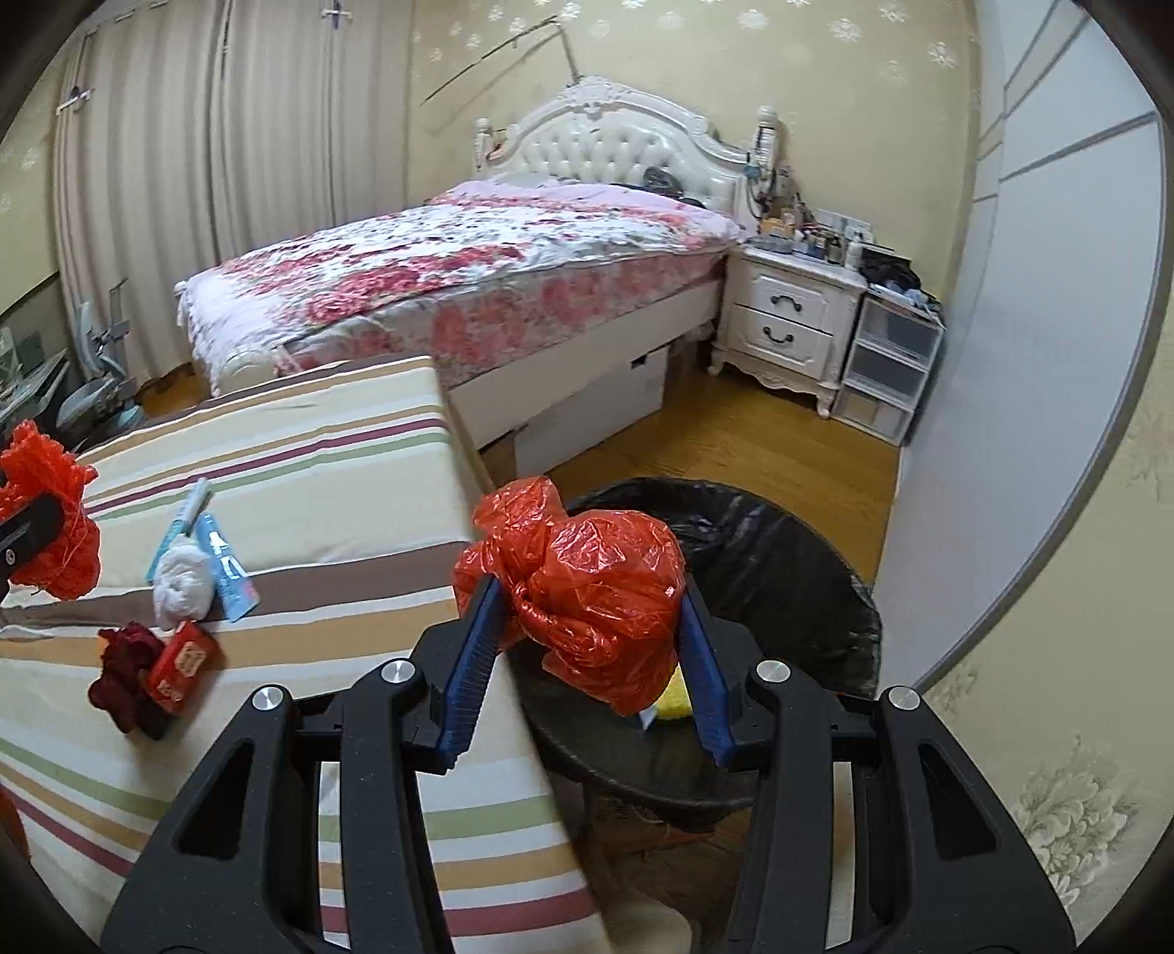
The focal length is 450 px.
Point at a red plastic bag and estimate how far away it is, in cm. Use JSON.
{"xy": [596, 581], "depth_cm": 10.6}
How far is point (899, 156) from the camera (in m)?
1.177
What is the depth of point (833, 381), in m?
1.514
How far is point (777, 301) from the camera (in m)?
1.488
